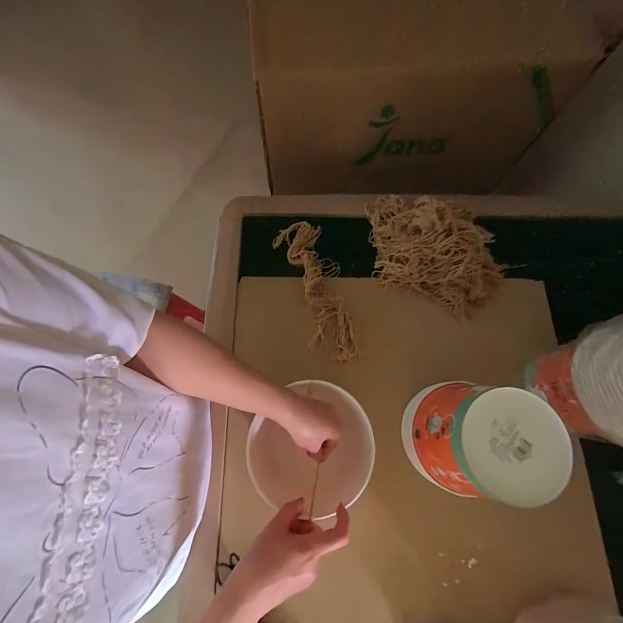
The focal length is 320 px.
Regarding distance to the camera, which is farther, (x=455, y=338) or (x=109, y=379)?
(x=455, y=338)

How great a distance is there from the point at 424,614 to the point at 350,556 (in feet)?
0.416

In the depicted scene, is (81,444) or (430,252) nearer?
(81,444)

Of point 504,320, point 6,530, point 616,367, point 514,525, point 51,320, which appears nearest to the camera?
point 6,530

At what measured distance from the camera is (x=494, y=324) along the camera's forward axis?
586 mm

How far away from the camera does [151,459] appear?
1.007 feet

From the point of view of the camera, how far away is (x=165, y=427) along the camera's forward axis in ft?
1.109

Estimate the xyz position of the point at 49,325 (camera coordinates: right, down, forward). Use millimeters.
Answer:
(-189, 10, 234)

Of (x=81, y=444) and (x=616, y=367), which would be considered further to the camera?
(x=616, y=367)

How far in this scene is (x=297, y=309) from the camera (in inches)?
23.08

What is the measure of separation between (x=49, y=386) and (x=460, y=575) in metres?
0.601

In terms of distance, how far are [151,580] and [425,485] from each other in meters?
0.417

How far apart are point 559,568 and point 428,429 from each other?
28.1cm

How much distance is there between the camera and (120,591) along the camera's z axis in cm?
25.2

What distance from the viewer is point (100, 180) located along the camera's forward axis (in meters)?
1.335

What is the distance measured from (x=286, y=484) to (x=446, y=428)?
0.751ft

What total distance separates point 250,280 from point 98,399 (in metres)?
0.387

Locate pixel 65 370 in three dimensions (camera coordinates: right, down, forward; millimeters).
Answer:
(-172, 41, 227)

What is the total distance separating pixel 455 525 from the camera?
0.510m

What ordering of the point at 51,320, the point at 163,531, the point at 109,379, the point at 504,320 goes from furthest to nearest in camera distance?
the point at 504,320 > the point at 163,531 > the point at 109,379 > the point at 51,320

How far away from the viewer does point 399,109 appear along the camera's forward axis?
0.647m

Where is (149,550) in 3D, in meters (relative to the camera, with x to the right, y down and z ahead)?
(-0.147, 0.216, 0.294)

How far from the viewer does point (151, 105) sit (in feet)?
3.497
